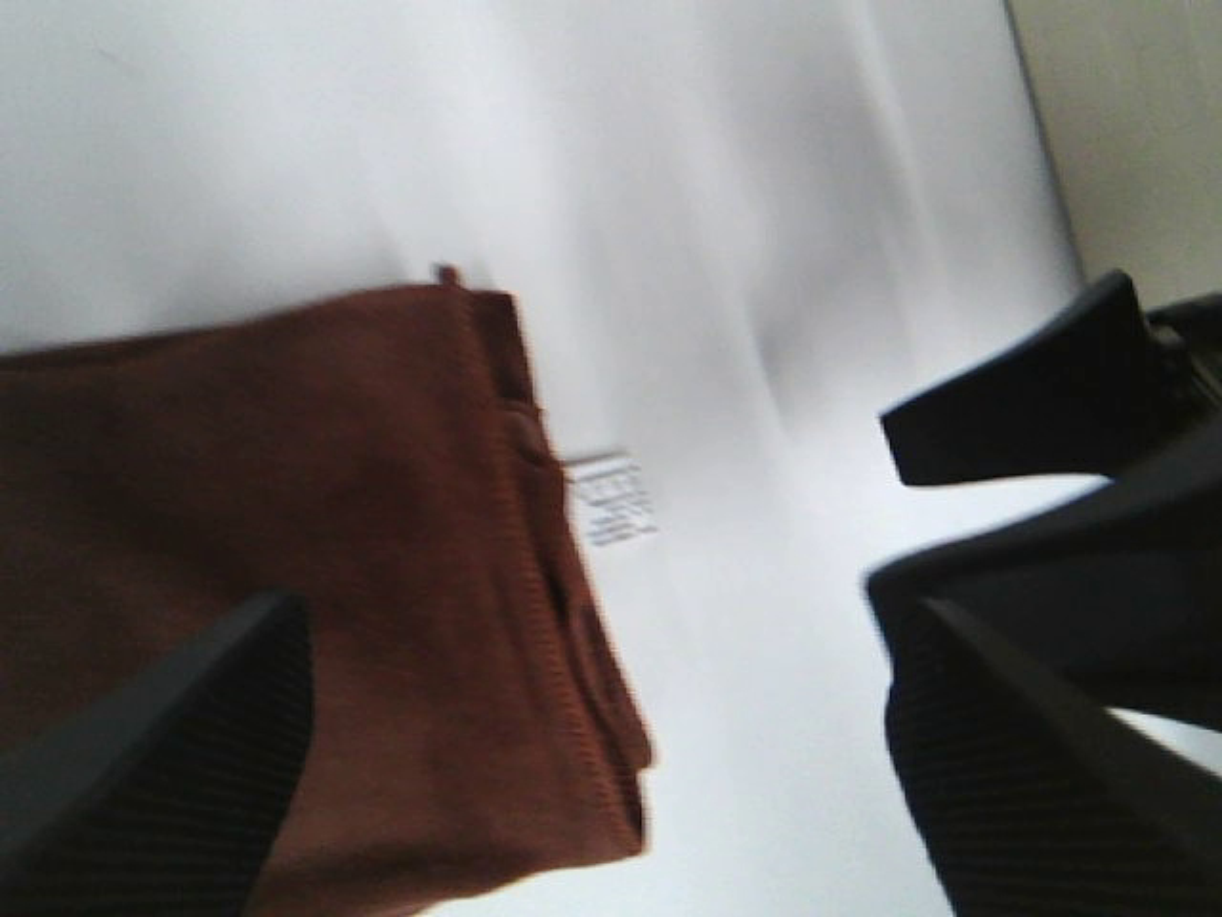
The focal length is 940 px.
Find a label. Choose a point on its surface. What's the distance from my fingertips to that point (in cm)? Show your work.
Where the fingertips would meet: at (606, 664), depth ≈ 12.1 cm
Label: at (608, 497), depth ≈ 27.3 cm
Forward = object depth − fingertip depth = 27.3 − 12.1 = 15.2 cm
Right of the fingertips ≈ 0.0 cm
Down from the fingertips ≈ -0.8 cm
Straight-line distance = √(forward² + right² + down²) = √(15.2² + 0.0² + (-0.8)²) = 15.2 cm
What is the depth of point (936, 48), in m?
0.369
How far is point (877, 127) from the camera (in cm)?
34.7
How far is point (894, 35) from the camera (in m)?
0.356
